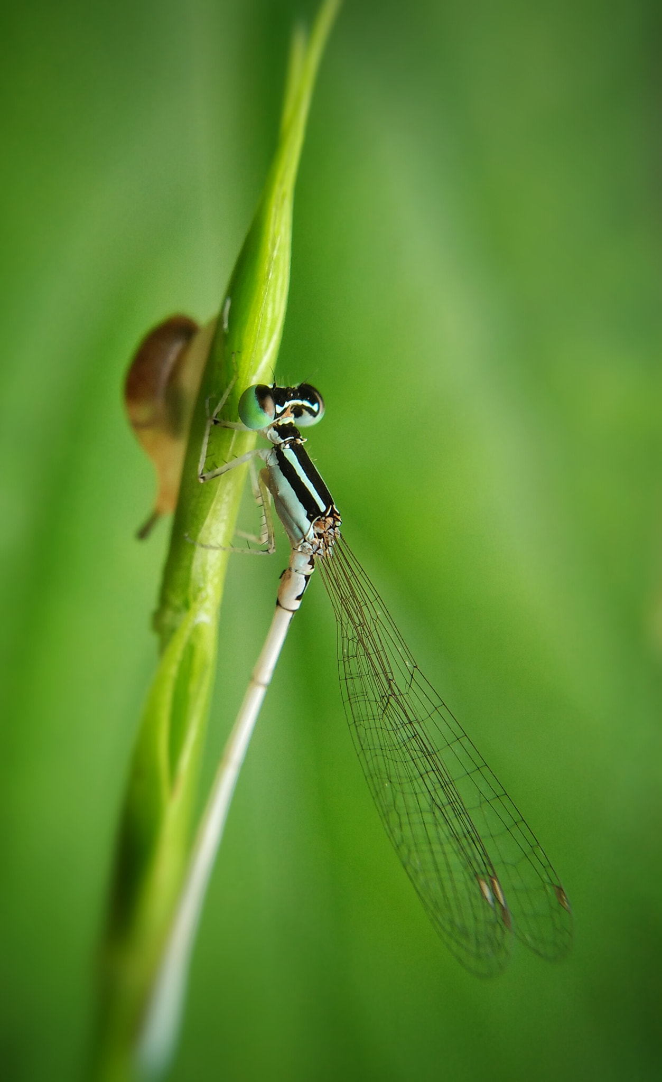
Depth to the damselfly, please. Give it in millimetres. A rough figure will do. Write numbers in words.
=> Twenty-seven millimetres
